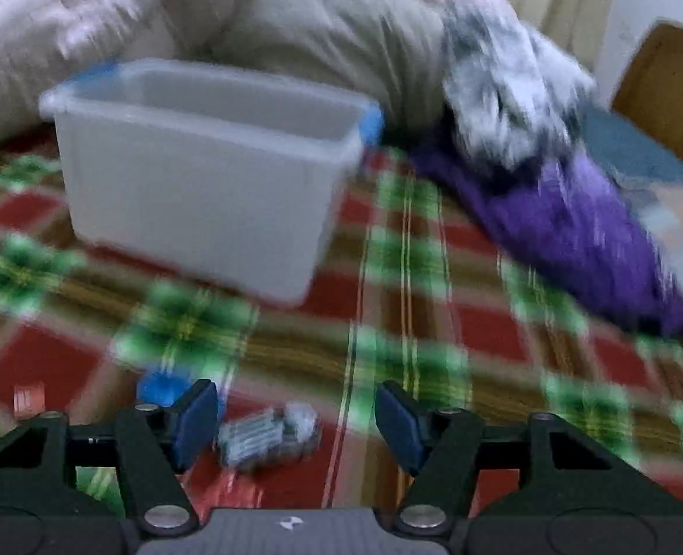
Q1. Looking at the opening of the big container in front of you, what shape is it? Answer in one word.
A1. Rectangular

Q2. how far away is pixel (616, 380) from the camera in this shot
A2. 337 mm.

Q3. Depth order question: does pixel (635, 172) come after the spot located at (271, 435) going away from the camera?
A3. Yes.

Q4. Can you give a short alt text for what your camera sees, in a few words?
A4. Gripper over plaid cloth near a bin

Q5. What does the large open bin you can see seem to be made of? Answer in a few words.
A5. Translucent plastic

